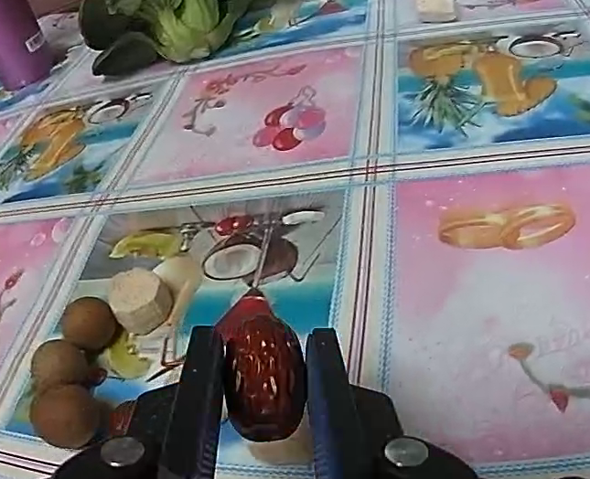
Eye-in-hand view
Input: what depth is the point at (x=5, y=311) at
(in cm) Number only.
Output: 25
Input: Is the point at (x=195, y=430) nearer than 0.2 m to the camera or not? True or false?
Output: true
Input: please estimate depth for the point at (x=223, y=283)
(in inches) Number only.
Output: 9
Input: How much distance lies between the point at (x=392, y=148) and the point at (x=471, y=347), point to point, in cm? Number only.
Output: 12
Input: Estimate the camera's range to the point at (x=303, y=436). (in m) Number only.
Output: 0.16
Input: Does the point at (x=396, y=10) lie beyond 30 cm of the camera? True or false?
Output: true
